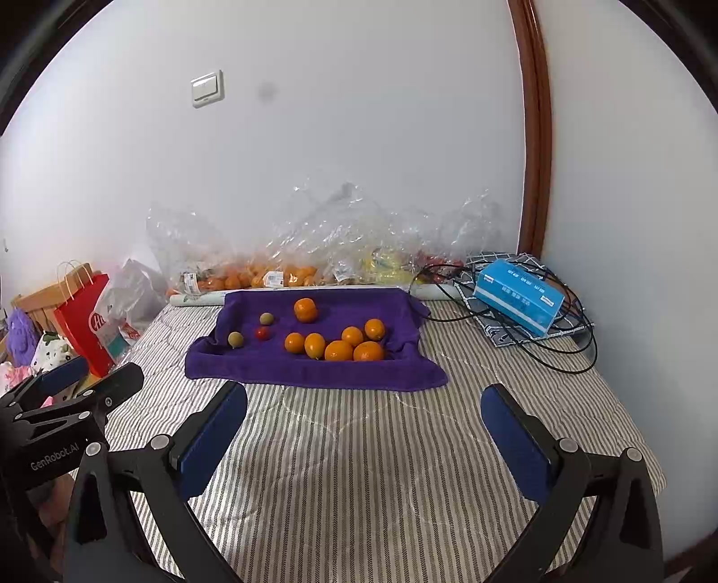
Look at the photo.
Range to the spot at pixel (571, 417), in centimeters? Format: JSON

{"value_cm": 26.7}

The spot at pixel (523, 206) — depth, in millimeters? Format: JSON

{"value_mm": 616}

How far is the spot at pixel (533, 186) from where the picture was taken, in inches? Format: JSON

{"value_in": 21.8}

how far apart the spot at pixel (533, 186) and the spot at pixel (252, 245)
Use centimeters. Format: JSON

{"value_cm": 72.8}

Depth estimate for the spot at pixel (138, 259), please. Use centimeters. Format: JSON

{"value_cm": 65.3}

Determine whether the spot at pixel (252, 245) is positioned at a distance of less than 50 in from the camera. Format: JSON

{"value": true}

